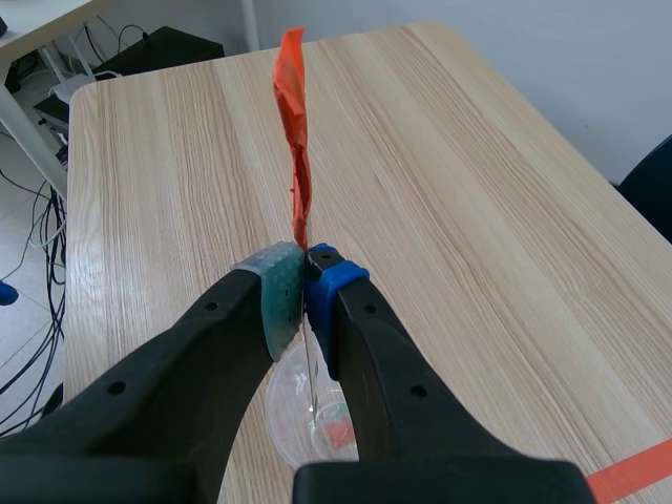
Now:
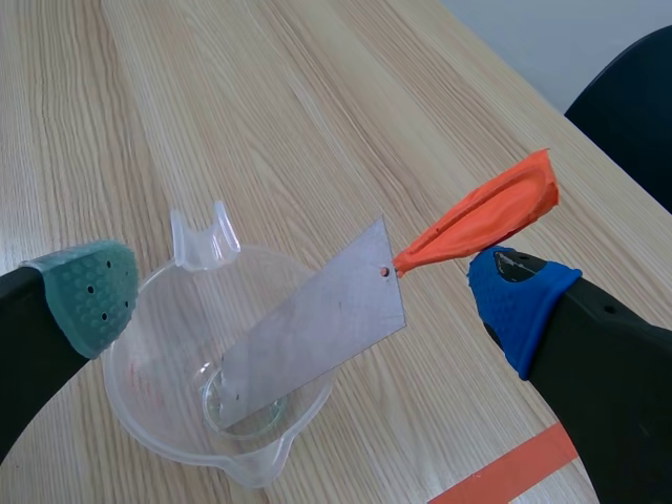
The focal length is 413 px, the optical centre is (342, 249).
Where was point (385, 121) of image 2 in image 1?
[452, 201]
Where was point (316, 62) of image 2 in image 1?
[394, 146]
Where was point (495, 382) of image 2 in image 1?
[536, 436]
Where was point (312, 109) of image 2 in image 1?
[391, 191]
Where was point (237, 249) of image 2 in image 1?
hidden
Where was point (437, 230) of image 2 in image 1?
moved
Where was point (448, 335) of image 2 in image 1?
[499, 394]
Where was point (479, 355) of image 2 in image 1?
[523, 412]
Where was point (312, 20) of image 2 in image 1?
[391, 105]
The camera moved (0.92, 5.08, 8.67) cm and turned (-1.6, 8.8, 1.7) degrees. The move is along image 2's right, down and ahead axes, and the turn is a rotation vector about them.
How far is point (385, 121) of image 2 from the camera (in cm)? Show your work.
In image 1: (452, 201)
Lens distortion: small
With the camera's turn undone = (452, 201) rotated by (1.6, -8.8, -1.7) degrees = (385, 189)
Disparity in y = 189 - 121 = 68 px
Pixels from centre = 189 - 249 = -60 px
Depth = (focal length * move down - pixels from centre * move ahead) / disparity = (413 * 5.08 - (-60) * 8.67) / 68 = (2098.04 - (-520.2)) / 68 = 2618.24 / 68 = 38.5 cm
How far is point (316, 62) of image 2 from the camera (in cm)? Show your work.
In image 1: (394, 146)
Lens distortion: small
With the camera's turn undone = (394, 146) rotated by (1.6, -8.8, -1.7) degrees = (327, 134)
Disparity in y = 134 - 62 = 72 px
Pixels from centre = 134 - 249 = -115 px
Depth = (focal length * move down - pixels from centre * move ahead) / disparity = (413 * 5.08 - (-115) * 8.67) / 72 = (2098.04 - (-997.05)) / 72 = 3095.09 / 72 = 43.0 cm
